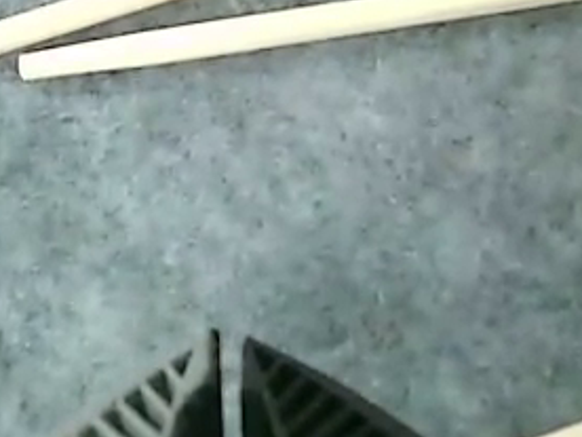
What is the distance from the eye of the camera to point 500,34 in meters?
0.159

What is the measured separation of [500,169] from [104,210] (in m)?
0.067

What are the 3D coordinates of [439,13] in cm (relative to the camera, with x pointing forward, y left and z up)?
(15.8, -2.5, 3.4)

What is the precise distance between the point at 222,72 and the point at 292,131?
0.016 meters

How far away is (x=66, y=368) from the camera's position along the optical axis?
159 millimetres

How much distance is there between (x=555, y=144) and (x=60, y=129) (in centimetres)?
8.4

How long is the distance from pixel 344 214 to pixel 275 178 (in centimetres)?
1.3

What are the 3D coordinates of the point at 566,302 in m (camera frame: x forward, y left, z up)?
(0.151, -0.044, -0.013)

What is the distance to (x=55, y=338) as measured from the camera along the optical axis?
0.160 m

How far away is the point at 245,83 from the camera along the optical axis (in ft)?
0.532

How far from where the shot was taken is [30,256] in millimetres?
162

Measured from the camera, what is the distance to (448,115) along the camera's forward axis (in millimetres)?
157

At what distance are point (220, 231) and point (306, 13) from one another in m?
0.040

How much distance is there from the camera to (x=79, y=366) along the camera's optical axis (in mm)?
159

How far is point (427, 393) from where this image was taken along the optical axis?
0.498 feet

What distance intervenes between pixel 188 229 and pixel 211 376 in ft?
0.142

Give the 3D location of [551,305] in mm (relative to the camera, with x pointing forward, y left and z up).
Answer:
(151, -42, -14)

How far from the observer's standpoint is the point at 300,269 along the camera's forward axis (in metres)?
0.157
